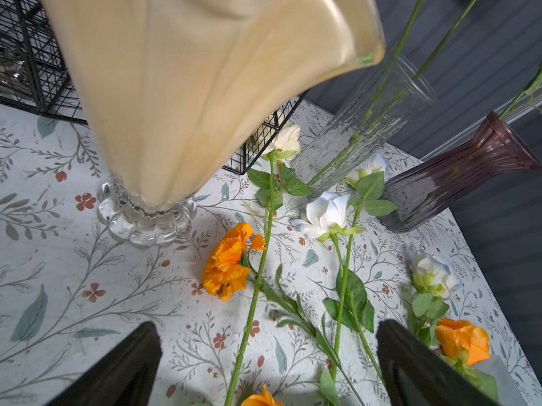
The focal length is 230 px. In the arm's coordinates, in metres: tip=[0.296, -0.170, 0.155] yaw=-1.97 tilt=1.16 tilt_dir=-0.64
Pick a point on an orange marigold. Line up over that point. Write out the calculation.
Orange marigold: pixel (224, 274)
Where the gripper would land: (187, 355)
Offset right in the picture ≈ 0.014 m
Offset up in the picture ≈ 0.057 m
Picture right, in the arm's axes = (cos(yaw), sin(yaw)) = (cos(-1.97), sin(-1.97)) = (-0.389, -0.921)
Picture up, in the arm's axes = (-sin(yaw), cos(yaw)) = (0.921, -0.389)
Move = offset right · picture right + offset up · picture up = 0.014 · (-0.389, -0.921) + 0.057 · (0.921, -0.389) = (0.047, -0.035) m
Target = tip + move = (0.296, -0.170) + (0.047, -0.035) = (0.343, -0.205) m
Length of the move = √(0.047² + (-0.035)²) = 0.059 m
Lined up before moving (within 0.02 m)? 0.059 ≥ 0.02, so no
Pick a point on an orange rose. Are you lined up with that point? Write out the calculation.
Orange rose: pixel (457, 334)
Where the gripper would land: (187, 355)
Offset right in the picture ≈ 0.383 m
Offset up in the picture ≈ 0.034 m
Picture right, in the arm's axes = (cos(yaw), sin(yaw)) = (cos(-1.97), sin(-1.97)) = (-0.389, -0.921)
Picture up, in the arm's axes = (-sin(yaw), cos(yaw)) = (0.921, -0.389)
Move = offset right · picture right + offset up · picture up = 0.383 · (-0.389, -0.921) + 0.034 · (0.921, -0.389) = (-0.118, -0.366) m
Target = tip + move = (0.296, -0.170) + (-0.118, -0.366) = (0.178, -0.536) m
Length of the move = √((-0.118)² + (-0.366)²) = 0.385 m
Lined up (within 0.02 m)? 0.385 ≥ 0.02, so no
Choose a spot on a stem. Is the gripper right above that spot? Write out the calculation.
Stem: pixel (270, 209)
Where the gripper would land: (187, 355)
Offset right in the picture ≈ 0.069 m
Offset up in the picture ≈ 0.150 m
Picture right, in the arm's axes = (cos(yaw), sin(yaw)) = (cos(-1.97), sin(-1.97)) = (-0.389, -0.921)
Picture up, in the arm's axes = (-sin(yaw), cos(yaw)) = (0.921, -0.389)
Move = offset right · picture right + offset up · picture up = 0.069 · (-0.389, -0.921) + 0.150 · (0.921, -0.389) = (0.111, -0.122) m
Target = tip + move = (0.296, -0.170) + (0.111, -0.122) = (0.407, -0.292) m
Length of the move = √(0.111² + (-0.122)²) = 0.165 m
Lined up (within 0.02 m)? 0.165 ≥ 0.02, so no
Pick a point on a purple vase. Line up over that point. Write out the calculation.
Purple vase: pixel (434, 183)
Where the gripper would land: (187, 355)
Offset right in the picture ≈ 0.337 m
Offset up in the picture ≈ 0.232 m
Picture right, in the arm's axes = (cos(yaw), sin(yaw)) = (cos(-1.97), sin(-1.97)) = (-0.389, -0.921)
Picture up, in the arm's axes = (-sin(yaw), cos(yaw)) = (0.921, -0.389)
Move = offset right · picture right + offset up · picture up = 0.337 · (-0.389, -0.921) + 0.232 · (0.921, -0.389) = (0.083, -0.401) m
Target = tip + move = (0.296, -0.170) + (0.083, -0.401) = (0.379, -0.571) m
Length of the move = √(0.083² + (-0.401)²) = 0.409 m
Lined up before moving (within 0.02 m)? 0.409 ≥ 0.02, so no
